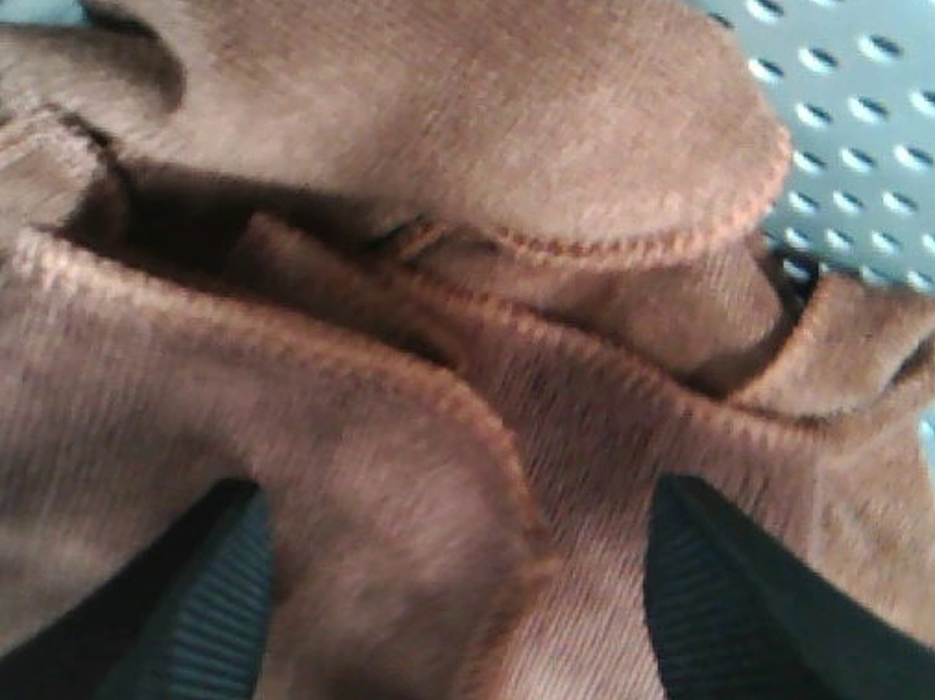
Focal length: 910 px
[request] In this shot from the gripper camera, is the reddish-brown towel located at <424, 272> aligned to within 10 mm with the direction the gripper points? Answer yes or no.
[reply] No
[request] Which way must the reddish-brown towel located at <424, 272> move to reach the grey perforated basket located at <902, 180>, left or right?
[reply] right
